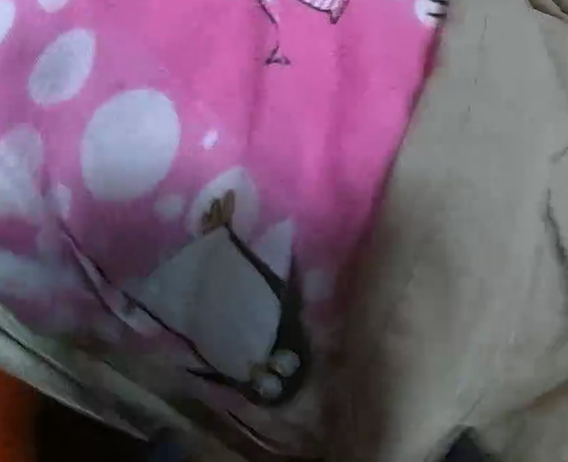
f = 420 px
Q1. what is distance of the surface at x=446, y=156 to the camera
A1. approx. 10.0 cm

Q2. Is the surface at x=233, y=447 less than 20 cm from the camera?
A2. yes

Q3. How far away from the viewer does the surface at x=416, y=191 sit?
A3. approx. 9.8 cm

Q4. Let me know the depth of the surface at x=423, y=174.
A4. approx. 9.9 cm

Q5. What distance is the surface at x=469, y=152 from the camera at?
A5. approx. 10.0 cm

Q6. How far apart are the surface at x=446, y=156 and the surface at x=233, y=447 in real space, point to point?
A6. approx. 9.3 cm

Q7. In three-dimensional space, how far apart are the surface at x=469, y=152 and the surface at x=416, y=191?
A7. approx. 1.9 cm

